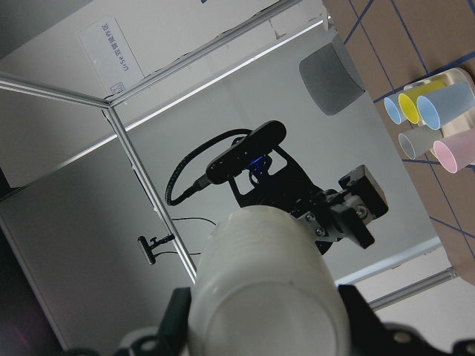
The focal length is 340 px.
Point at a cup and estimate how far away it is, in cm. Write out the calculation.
Position in the image: (439, 107)
Opposite edges: (439, 90), (454, 118)
Size in the image = sqrt((454 - 439)^2 + (118 - 90)^2) = 32 px
Actual size ≈ 6.2 cm
Depth = focal length * actual size / size in the image = 340 * 6.2 / 32 = 65.9 cm
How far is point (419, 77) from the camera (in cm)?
84.0
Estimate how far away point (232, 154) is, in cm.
31.2
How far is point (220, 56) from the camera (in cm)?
236.0
